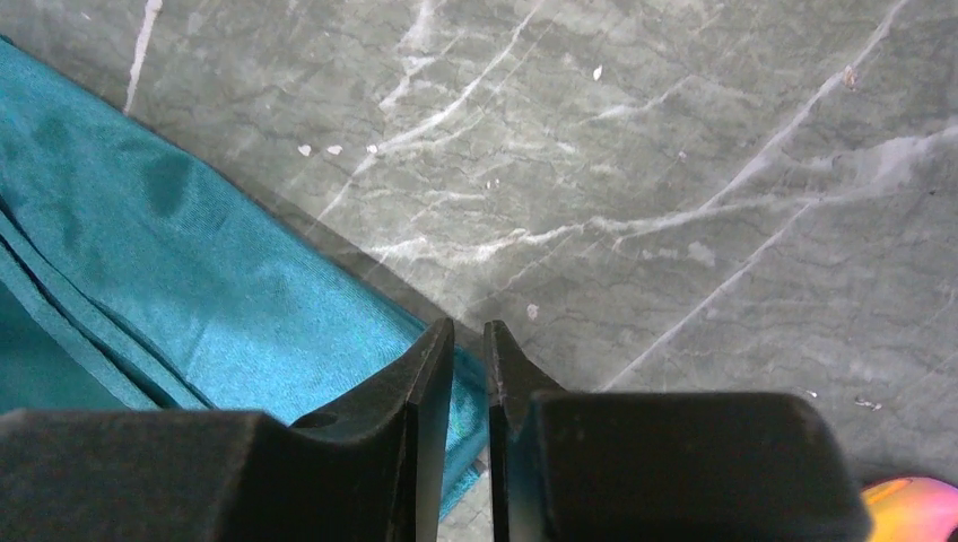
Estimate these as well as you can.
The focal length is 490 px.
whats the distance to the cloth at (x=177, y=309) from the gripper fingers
Distance is 115 millimetres.

